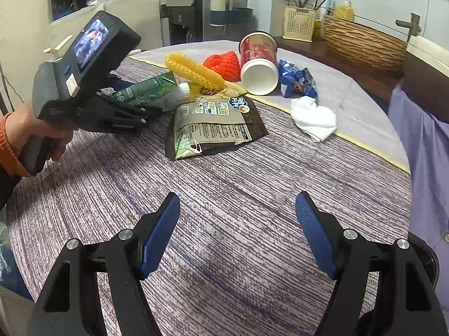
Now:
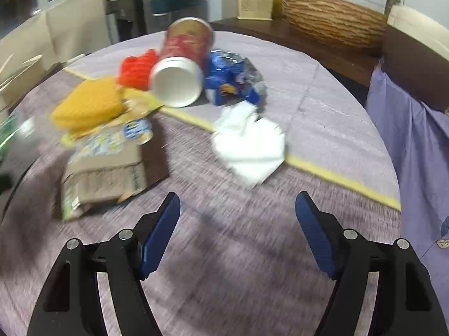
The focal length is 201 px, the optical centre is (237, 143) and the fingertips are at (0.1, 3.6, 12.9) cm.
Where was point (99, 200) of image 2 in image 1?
[217, 143]
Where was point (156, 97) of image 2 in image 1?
[241, 86]
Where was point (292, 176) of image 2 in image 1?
[339, 141]
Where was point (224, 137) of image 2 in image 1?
[299, 112]
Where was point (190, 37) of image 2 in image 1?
[266, 46]
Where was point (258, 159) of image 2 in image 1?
[322, 125]
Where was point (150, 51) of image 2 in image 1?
[232, 53]
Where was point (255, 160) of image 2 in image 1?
[319, 126]
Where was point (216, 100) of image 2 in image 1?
[285, 94]
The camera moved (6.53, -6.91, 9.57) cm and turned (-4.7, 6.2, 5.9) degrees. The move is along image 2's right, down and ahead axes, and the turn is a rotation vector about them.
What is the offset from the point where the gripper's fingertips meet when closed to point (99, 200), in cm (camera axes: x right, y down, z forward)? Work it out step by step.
Same point in image 1: (217, 143)
Lens distortion: too large to triangulate
Estimated depth ≈ 14.0 cm
Right of the camera ≈ -12.2 cm
Down from the camera ≈ 5.0 cm
From the fingertips = (right, down, depth) - fingertips = (-12.2, 5.0, 14.0) - (0.1, 3.6, 12.9) = (-12.3, 1.4, 1.1) cm
Between the fingers? no
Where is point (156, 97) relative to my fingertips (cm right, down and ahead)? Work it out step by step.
Same point in image 1: (241, 86)
Lens distortion: too large to triangulate
Estimated depth ≈ 23.2 cm
Right of the camera ≈ -10.1 cm
Down from the camera ≈ -5.7 cm
From the fingertips = (right, down, depth) - fingertips = (-10.1, -5.7, 23.2) - (0.1, 3.6, 12.9) = (-10.2, -9.3, 10.3) cm
Between the fingers? no
